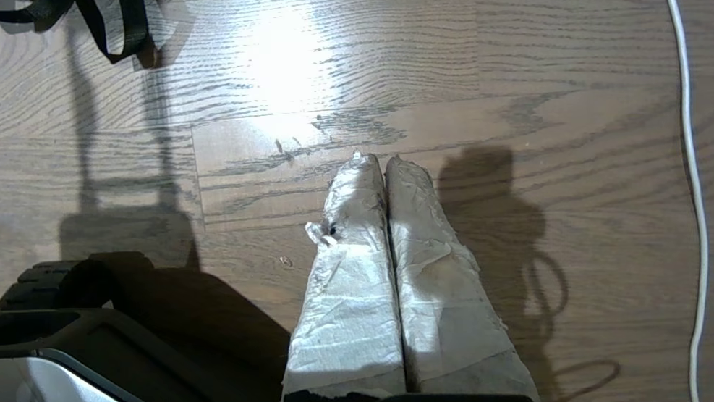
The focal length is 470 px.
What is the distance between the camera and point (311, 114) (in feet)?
1.75

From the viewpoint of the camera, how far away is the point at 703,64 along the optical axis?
0.52 metres

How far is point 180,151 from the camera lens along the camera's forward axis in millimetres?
540

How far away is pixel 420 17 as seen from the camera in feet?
1.69

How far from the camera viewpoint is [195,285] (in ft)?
1.86

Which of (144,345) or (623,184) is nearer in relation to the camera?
(144,345)

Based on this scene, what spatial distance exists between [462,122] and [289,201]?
21.8 centimetres

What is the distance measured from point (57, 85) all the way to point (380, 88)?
1.222ft

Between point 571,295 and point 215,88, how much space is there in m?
0.48

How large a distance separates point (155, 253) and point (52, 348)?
0.26 meters

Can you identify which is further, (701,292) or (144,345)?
(701,292)

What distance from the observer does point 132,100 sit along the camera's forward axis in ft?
1.74

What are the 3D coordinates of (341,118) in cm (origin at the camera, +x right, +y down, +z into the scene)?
(-1.9, -9.4, 53.3)

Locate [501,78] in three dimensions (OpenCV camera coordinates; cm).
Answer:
(15.9, -13.6, 52.4)

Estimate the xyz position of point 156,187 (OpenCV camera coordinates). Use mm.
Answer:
(-238, -16, 548)

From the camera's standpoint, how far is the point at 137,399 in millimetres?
326

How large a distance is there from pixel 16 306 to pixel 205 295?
0.19 meters

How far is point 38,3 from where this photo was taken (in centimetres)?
50.6

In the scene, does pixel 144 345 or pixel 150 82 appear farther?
pixel 150 82

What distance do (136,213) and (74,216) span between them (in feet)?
0.25

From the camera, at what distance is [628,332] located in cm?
58.0
